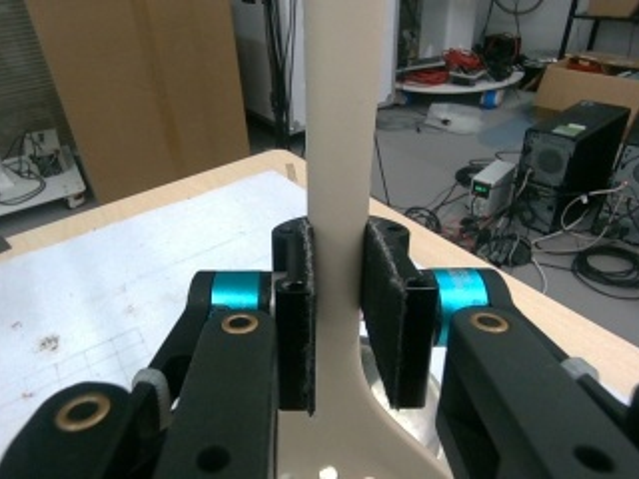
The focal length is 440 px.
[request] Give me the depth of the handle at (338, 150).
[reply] about 9.1 centimeters
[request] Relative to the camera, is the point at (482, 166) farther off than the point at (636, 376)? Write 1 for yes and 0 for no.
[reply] 1
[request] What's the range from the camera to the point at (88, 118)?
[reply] about 169.8 centimeters
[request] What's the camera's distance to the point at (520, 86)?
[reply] about 297.9 centimeters
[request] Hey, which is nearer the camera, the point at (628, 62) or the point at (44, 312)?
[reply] the point at (44, 312)
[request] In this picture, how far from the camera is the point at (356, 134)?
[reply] about 9.0 centimeters
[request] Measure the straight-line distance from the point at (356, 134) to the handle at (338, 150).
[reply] about 0.5 centimeters
